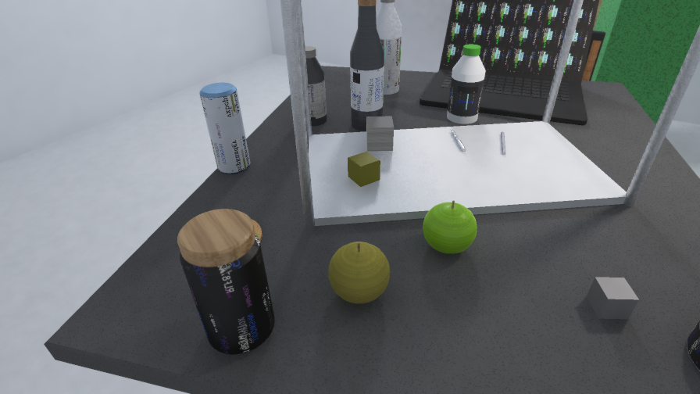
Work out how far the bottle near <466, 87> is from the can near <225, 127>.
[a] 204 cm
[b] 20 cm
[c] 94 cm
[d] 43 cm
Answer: [d]
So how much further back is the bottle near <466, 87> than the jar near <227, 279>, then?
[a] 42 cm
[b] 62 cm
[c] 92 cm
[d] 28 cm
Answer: [a]
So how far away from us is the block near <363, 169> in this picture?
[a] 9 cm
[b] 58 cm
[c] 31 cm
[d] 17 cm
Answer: [b]
